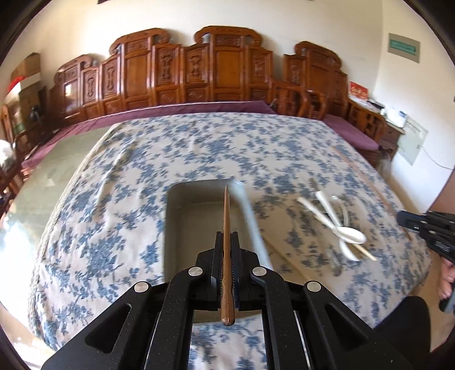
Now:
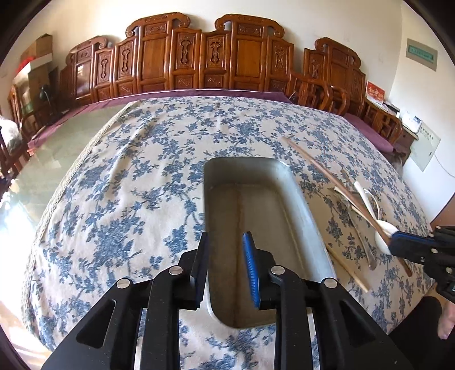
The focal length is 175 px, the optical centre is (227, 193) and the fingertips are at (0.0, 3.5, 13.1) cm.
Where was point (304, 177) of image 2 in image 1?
[268, 190]
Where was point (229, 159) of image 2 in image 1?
[190, 183]
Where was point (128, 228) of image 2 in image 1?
[112, 245]
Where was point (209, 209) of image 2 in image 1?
[176, 227]
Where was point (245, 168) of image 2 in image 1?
[207, 189]
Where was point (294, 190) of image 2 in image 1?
[247, 208]
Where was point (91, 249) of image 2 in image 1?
[84, 263]
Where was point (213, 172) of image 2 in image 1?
[178, 195]
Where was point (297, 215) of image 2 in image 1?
[250, 229]
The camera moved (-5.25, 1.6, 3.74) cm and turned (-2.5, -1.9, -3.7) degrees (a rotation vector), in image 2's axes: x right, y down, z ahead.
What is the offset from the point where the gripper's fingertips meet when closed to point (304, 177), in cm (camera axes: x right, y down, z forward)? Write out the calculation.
Same point in image 1: (268, 190)
Lens distortion: too large to triangulate
Estimated depth ≈ 31.4 cm
Right of the camera ≈ 14.9 cm
Down from the camera ≈ -3.2 cm
Offset = (right, down, depth) − fingertips = (14.9, -3.2, 31.4) − (0.0, 3.5, 13.1) = (14.9, -6.7, 18.3) cm
Would closing now pinch that exact spot? no
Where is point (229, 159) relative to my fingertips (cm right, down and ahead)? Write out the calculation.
Same point in image 1: (190, 183)
Lens distortion: small
With the camera's turn undone = (190, 183) rotated by (2.5, 1.9, 3.7) degrees = (197, 173)
Shift in x = 197 − 229 = -32 px
Pixels from centre = 197 − 227 = -30 px
Depth = (focal length × move right − pixels from centre × move ahead) ÷ shift = (175 × (-5.25) − (-30) × 3.74) ÷ (-32) = (-918.75 − (-112.2)) ÷ (-32) = -806.55 ÷ (-32) = 25.2 cm
Right of the camera = (x − centre x) × depth ÷ focal length = (229 − 227) × 25.2 ÷ 175 = 0.3 cm
Down from the camera = (y − centre y) × depth ÷ focal length = (159 − 193) × 25.2 ÷ 175 = -4.9 cm
Offset = (right, down, depth) − fingertips = (0.3, -4.9, 25.2) − (0.0, 3.5, 13.1) = (0.3, -8.4, 12.1) cm
Would closing now pinch that exact spot? no
